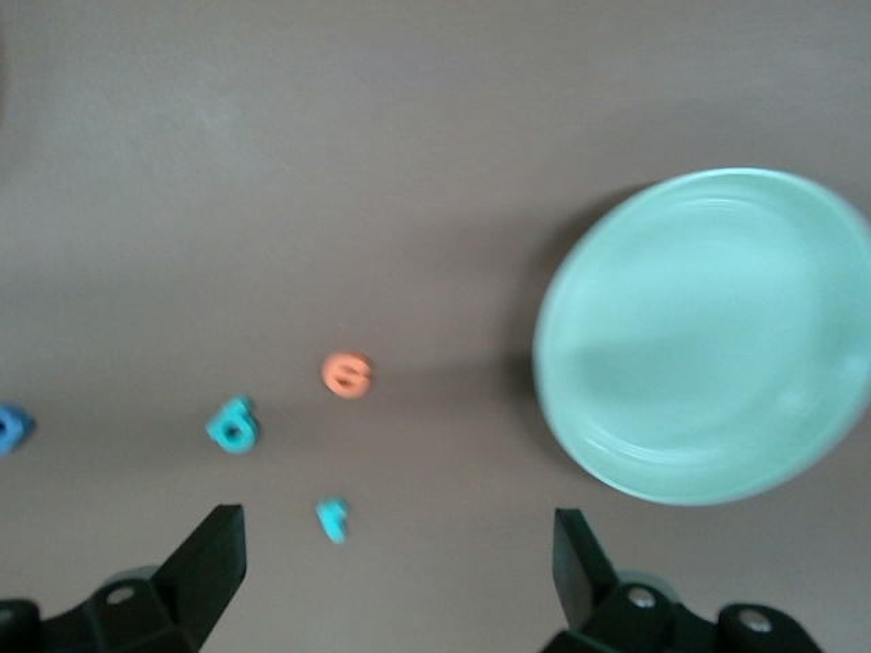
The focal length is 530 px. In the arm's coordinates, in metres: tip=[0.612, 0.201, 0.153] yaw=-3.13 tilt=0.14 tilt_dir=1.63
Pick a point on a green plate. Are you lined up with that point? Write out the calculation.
Green plate: pixel (702, 357)
Where the gripper would land: (416, 361)
Error right in the picture ≈ 0.173 m
Error up in the picture ≈ 0.001 m
Picture right, in the arm's axes = (cos(yaw), sin(yaw)) = (cos(-3.13), sin(-3.13)) = (-1.000, -0.012)
Picture up, in the arm's axes = (-sin(yaw), cos(yaw)) = (0.012, -1.000)
Move = error right × picture right + error up × picture up = 0.173 × (-1.000, -0.012) + 0.001 × (0.012, -1.000) = (-0.173, -0.003) m
New position = tip + move = (0.612, 0.201) + (-0.173, -0.003) = (0.439, 0.198) m
Distance to move = √((-0.173)² + (-0.003)²) = 0.173 m
Lined up (within 0.02 m)? 0.173 ≥ 0.02, so no
